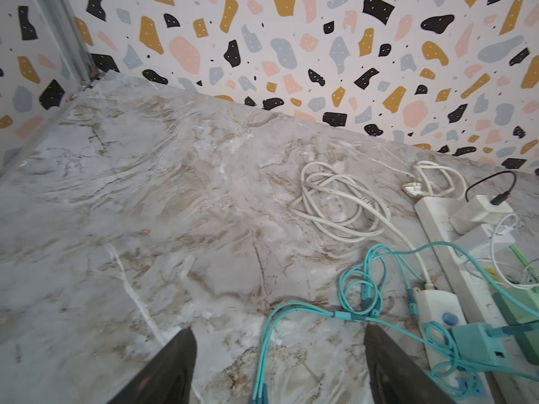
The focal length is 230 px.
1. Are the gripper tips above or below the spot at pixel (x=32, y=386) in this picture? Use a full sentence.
The gripper tips appear above the spot at pixel (x=32, y=386) in the picture.
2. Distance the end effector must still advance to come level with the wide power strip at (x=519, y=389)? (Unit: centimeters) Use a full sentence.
Measured along the approach axis, the fingertips are short of the wide power strip at (x=519, y=389) by 8.3 centimeters.
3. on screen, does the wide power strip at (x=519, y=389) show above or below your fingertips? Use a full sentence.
The wide power strip at (x=519, y=389) appears below the fingertips in the photo.
